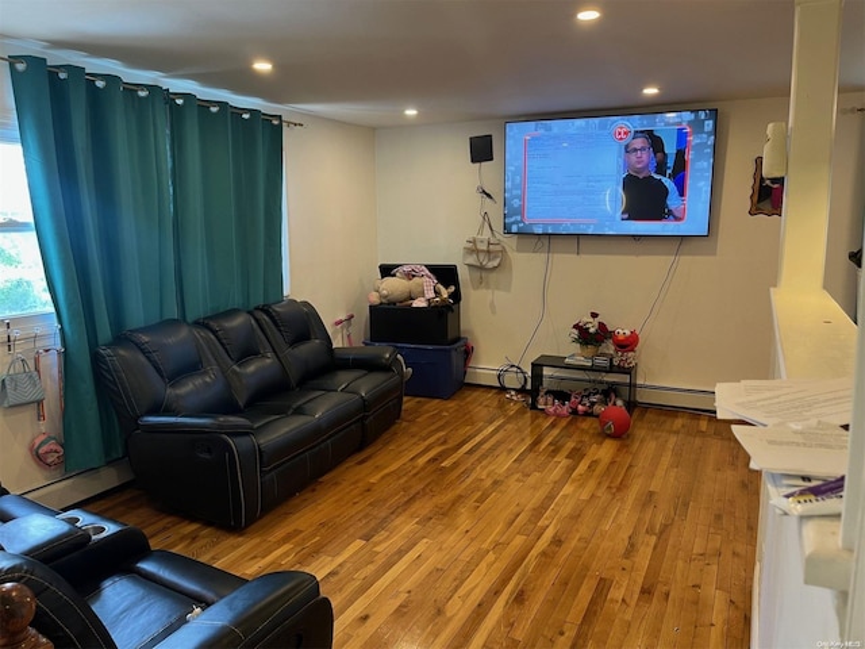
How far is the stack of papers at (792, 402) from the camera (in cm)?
104.4
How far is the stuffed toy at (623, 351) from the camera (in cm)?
476.6
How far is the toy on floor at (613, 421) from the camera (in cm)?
423.8
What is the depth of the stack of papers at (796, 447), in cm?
82.5
